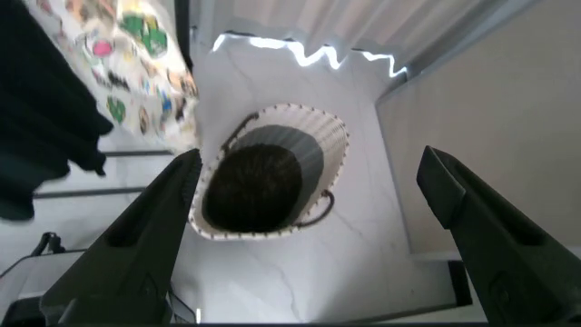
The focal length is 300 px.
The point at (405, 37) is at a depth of 1.55 m.
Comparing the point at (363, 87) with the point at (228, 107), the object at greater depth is the point at (363, 87).
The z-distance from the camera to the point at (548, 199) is 0.90 m.
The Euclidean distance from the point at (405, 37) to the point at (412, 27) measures 0.07 m.
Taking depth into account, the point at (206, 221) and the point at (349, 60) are 1.14 m apart.
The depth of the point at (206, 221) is 0.85 m.
